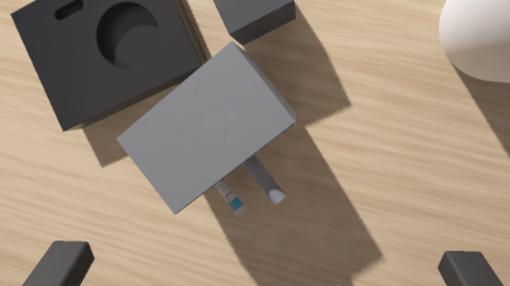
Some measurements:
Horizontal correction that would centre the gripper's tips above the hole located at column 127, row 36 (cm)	10.7
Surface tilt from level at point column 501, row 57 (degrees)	84
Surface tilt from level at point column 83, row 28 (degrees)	0
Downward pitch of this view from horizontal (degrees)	78
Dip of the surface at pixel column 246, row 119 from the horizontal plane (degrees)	0
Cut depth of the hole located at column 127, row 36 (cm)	0.7
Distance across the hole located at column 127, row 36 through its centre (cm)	3.4
